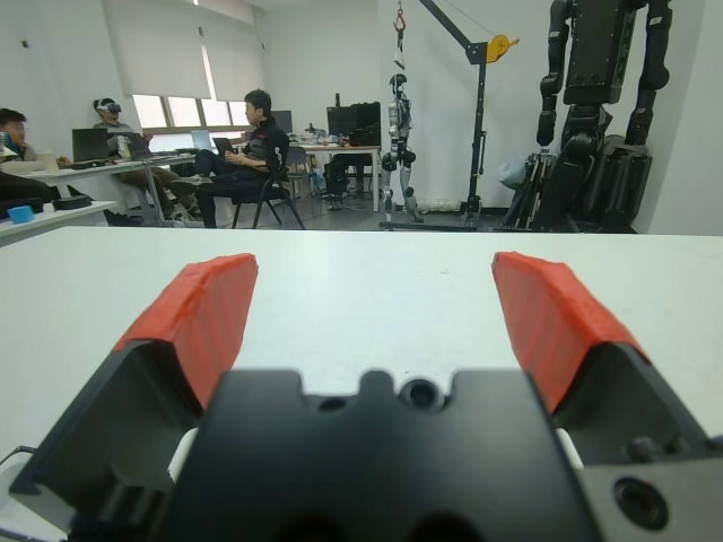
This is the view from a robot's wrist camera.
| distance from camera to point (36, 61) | 259 cm |
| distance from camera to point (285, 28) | 405 cm |
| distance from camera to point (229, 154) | 250 cm |
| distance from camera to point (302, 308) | 38 cm |
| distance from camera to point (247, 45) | 443 cm |
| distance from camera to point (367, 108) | 340 cm |
